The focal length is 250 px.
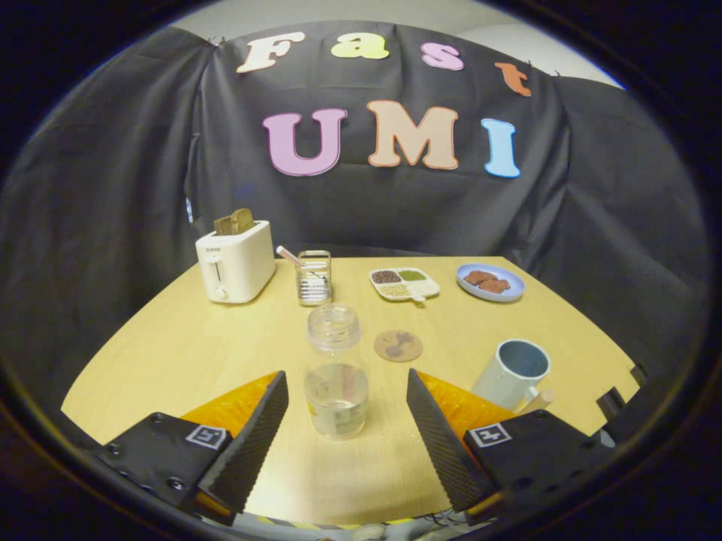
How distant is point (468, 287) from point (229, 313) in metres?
0.51

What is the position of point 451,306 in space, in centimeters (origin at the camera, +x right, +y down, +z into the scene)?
(18.6, 8.4, 47.7)

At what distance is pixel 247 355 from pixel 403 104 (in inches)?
35.48

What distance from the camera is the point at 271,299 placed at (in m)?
0.48

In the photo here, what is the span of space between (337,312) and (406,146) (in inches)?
29.32

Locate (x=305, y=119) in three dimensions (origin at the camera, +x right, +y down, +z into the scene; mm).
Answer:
(-173, -560, 638)

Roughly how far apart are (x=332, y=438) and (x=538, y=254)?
100.0 cm

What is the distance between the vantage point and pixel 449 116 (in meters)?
0.65

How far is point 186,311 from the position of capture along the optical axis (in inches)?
16.38

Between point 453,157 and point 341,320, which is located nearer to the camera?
point 341,320

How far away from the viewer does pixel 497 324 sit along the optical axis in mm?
410

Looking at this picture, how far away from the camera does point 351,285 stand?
1.796ft

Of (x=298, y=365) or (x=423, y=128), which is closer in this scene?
(x=298, y=365)

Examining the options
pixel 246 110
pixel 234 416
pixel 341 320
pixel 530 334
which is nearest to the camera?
pixel 234 416

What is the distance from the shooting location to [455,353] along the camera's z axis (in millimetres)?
345

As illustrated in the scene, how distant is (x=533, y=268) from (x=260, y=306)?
1004 mm

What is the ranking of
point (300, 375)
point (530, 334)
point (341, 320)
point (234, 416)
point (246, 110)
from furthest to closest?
point (246, 110) > point (530, 334) > point (300, 375) > point (341, 320) > point (234, 416)

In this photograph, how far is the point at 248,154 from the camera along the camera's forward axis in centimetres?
66.7

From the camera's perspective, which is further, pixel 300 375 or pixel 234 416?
pixel 300 375

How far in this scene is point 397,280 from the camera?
554 millimetres

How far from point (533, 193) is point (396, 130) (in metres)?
0.60

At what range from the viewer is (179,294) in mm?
476

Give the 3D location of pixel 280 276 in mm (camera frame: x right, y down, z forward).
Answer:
(-196, 17, 577)
